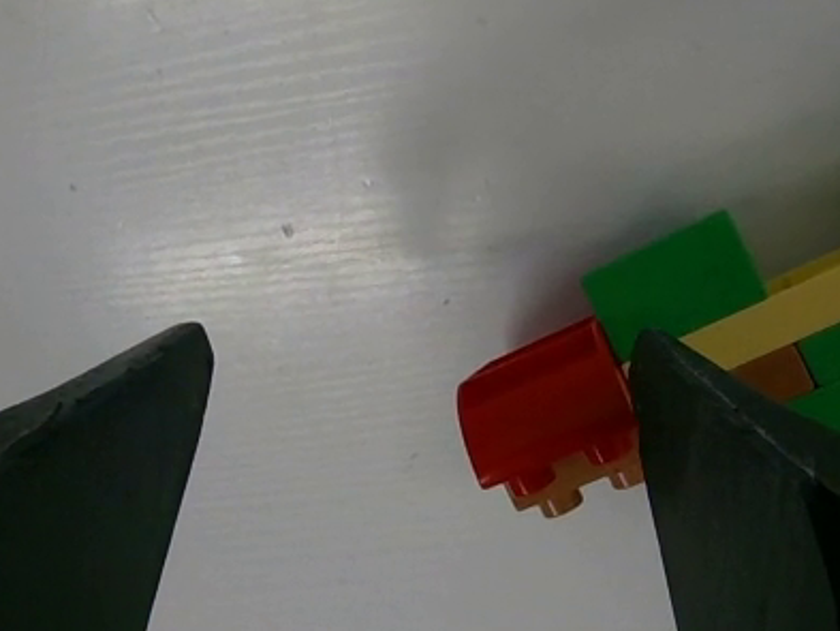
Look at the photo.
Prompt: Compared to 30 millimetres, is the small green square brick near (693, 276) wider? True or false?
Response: false

